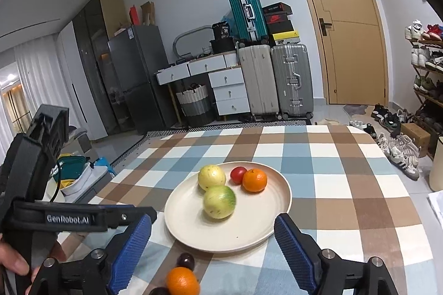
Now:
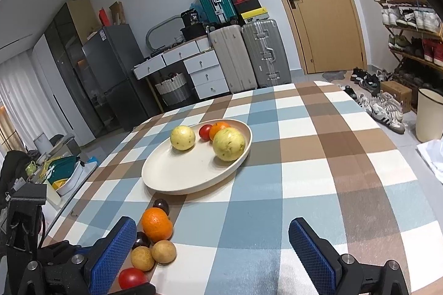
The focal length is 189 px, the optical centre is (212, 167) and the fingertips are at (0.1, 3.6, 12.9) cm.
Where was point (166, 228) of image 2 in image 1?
[194, 292]
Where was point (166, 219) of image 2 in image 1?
[193, 282]
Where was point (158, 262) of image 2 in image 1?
out of view
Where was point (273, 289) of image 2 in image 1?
out of view
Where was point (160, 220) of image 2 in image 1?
[188, 284]
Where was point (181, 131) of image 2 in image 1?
[211, 172]
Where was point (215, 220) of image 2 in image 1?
[245, 287]
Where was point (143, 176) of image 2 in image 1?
[166, 218]
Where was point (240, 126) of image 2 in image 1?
[278, 178]
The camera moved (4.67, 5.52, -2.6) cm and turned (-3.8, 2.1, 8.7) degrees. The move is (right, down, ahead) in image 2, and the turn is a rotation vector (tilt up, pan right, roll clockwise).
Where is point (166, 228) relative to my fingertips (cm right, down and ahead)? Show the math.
Match in image 1: (194, 292)
Lens distortion: too large to triangulate
Estimated depth ≈ 20.5 cm
Right of the camera ≈ -5.3 cm
Down from the camera ≈ 7.0 cm
From the fingertips = (right, down, depth) − fingertips = (-5.3, 7.0, 20.5) − (0.1, 3.6, 12.9) = (-5.4, 3.4, 7.6) cm
Between the fingers? no
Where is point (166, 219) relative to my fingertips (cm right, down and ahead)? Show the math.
Match in image 1: (193, 282)
Lens distortion: too large to triangulate
Estimated depth ≈ 20.8 cm
Right of the camera ≈ -5.4 cm
Down from the camera ≈ 6.0 cm
From the fingertips = (right, down, depth) − fingertips = (-5.4, 6.0, 20.8) − (0.1, 3.6, 12.9) = (-5.5, 2.4, 7.9) cm
Between the fingers? no
